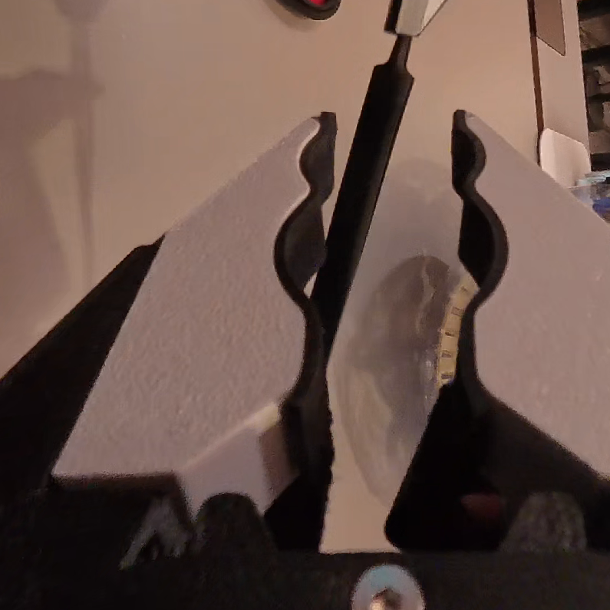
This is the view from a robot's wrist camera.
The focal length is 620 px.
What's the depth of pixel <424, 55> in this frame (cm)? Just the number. 37.8
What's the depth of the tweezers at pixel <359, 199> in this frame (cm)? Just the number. 14.7
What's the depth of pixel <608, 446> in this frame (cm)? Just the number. 6.6
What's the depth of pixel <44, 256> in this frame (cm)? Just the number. 20.5
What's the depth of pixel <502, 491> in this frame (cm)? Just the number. 8.0
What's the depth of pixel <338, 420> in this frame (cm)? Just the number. 31.7
